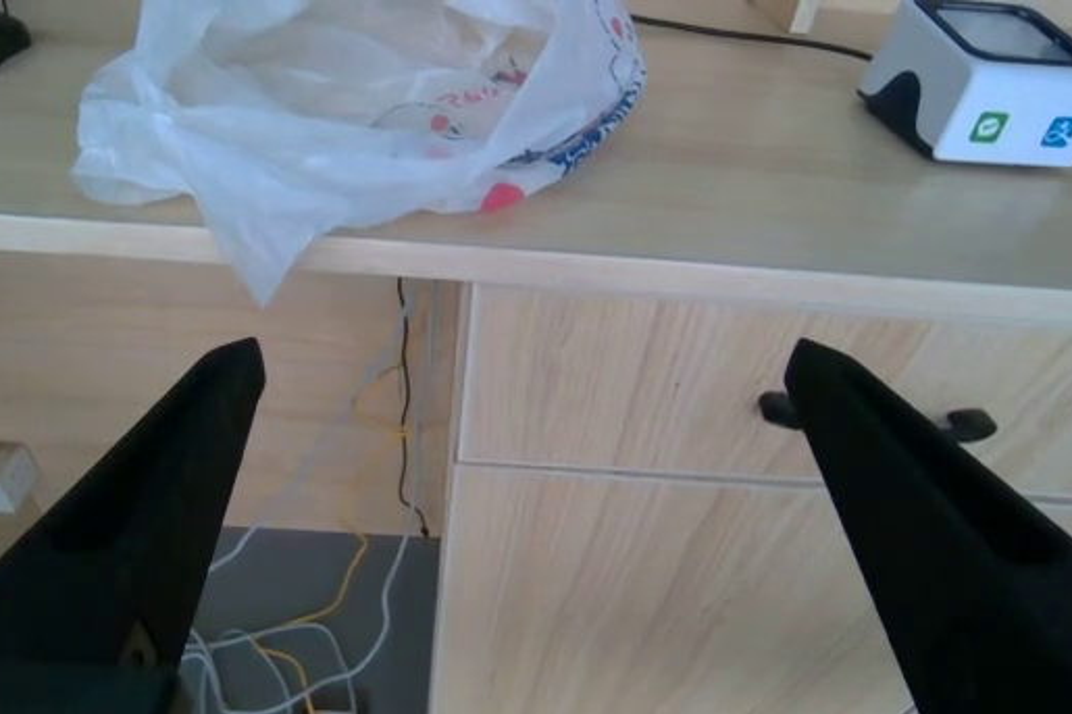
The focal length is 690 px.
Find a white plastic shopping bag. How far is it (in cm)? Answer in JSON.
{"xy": [369, 105], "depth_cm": 41.4}
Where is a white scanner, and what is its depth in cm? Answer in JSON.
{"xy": [991, 84], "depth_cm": 39.5}
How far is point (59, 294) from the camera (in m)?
0.906
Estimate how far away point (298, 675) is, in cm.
109.0
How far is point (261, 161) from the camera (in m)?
0.269
